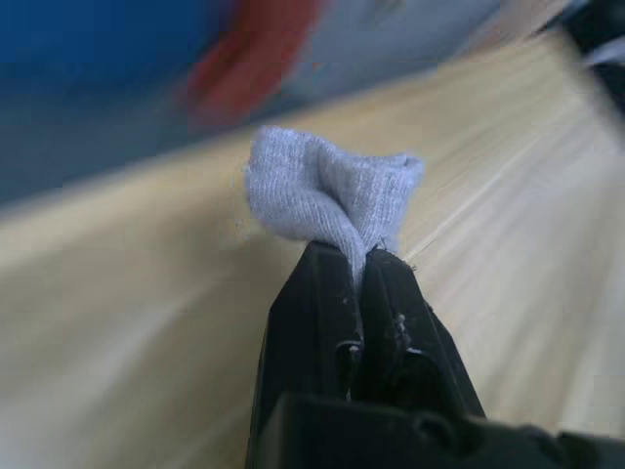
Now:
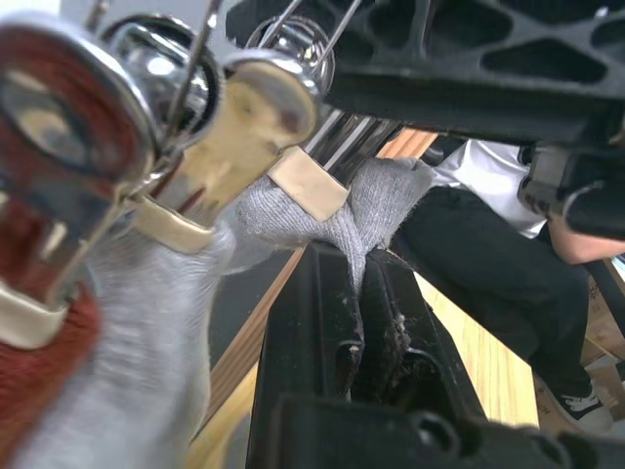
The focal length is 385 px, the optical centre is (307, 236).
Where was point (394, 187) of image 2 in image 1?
moved
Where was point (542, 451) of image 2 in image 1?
on the gripper
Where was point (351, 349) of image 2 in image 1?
on the gripper
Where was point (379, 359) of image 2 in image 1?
on the gripper
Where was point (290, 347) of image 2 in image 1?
on the gripper
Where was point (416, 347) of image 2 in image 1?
on the gripper
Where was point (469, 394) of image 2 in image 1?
on the gripper
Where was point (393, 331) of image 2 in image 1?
on the gripper
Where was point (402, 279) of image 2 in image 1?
on the gripper
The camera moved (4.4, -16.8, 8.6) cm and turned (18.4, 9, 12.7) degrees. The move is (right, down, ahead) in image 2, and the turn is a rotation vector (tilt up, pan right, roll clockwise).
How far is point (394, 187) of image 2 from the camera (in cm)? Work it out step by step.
Match in image 1: it moved, so can't triangulate
Estimated depth ≈ 9.7 cm
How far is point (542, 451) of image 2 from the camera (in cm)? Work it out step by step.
Match in image 1: it moves with the camera, so can't triangulate
Estimated depth ≈ 5.0 cm
